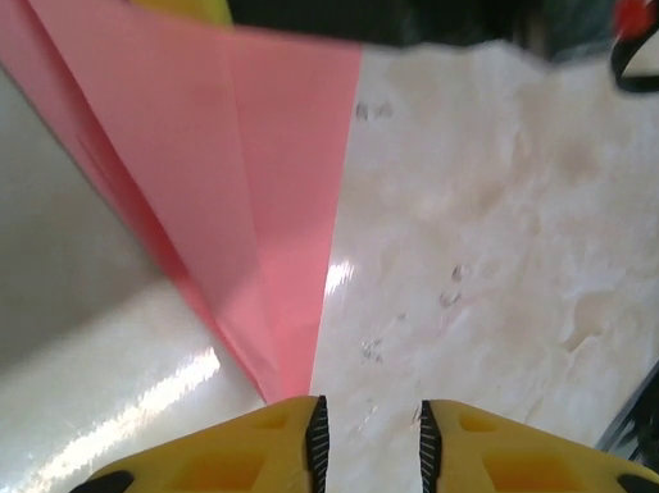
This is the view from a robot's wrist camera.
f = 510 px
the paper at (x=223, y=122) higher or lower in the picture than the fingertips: Higher.
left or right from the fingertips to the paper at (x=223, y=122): Left.
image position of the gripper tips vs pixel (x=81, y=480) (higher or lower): Higher.
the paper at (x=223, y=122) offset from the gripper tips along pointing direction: 0.063 meters.
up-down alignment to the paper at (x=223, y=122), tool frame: 0.041 meters up.
